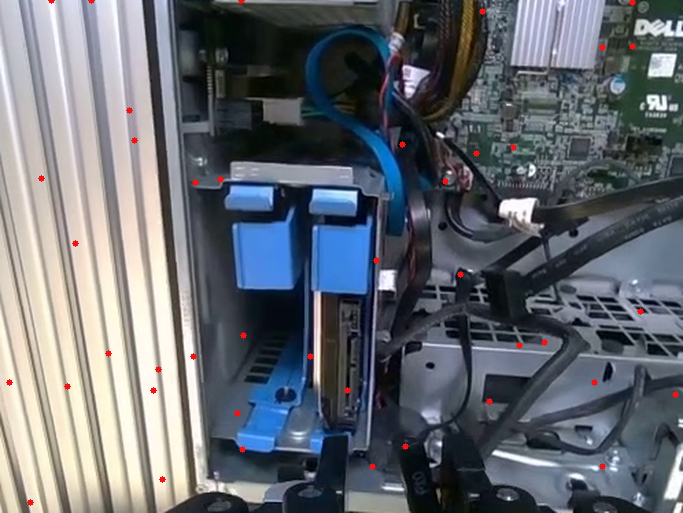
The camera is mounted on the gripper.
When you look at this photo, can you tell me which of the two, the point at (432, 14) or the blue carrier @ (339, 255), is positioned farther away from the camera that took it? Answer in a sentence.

The point at (432, 14) is further.

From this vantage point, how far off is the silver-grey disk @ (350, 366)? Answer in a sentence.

It's about 221 millimeters away.

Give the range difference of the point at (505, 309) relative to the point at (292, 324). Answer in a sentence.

Depth difference is -180 millimeters.

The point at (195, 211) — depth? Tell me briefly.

Estimated at 208 millimeters.

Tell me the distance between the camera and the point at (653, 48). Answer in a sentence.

The camera is 289 millimeters from the point at (653, 48).

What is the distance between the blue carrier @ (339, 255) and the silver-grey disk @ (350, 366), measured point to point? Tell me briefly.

Somewhere around 50 millimeters.

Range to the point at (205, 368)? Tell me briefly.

Estimated at 231 millimeters.

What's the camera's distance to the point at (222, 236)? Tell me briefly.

About 238 millimeters from the camera.

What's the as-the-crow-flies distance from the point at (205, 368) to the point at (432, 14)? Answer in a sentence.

My estimate is 209 millimeters.

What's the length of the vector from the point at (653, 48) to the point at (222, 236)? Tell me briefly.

Roughly 246 millimeters in a straight line.

